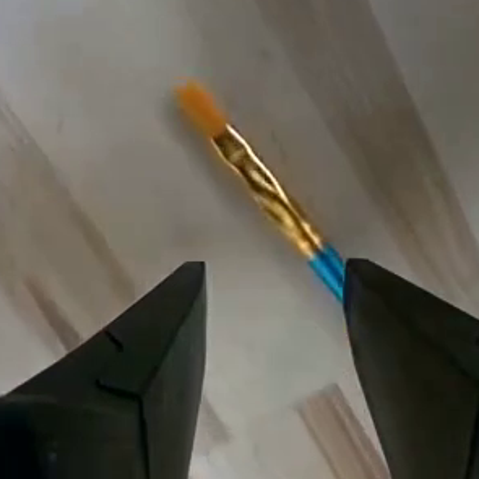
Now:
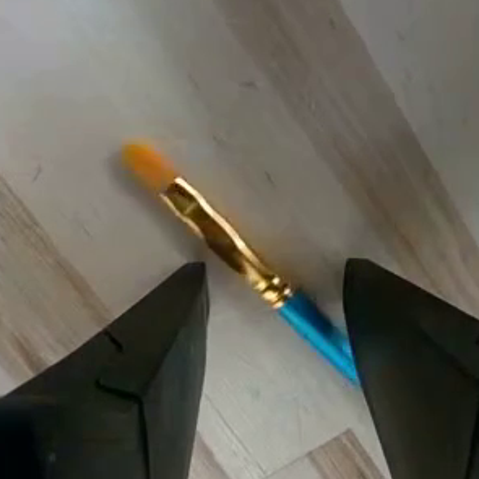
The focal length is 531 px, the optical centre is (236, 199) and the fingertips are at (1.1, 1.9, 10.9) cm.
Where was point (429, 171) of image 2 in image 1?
[428, 148]
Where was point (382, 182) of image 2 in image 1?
[388, 154]
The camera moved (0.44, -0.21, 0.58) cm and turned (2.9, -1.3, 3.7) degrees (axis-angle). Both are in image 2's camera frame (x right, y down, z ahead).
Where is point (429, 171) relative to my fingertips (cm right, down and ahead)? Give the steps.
Match in image 1: (428, 148)
Lens distortion: small, but there's too little parallax to triangulate reliably
Depth ≈ 10.5 cm
Right of the camera = (x − centre x) × depth / focal length = (429 − 236) × 10.5 / 531 = 3.8 cm
Down from the camera = (y − centre y) × depth / focal length = (171 − 199) × 10.5 / 531 = -0.6 cm
Offset = (right, down, depth) − fingertips = (3.8, -0.6, 10.5) − (1.1, 1.9, 10.9) = (2.7, -2.5, -0.4) cm
Would the fingertips close on that exact spot? no
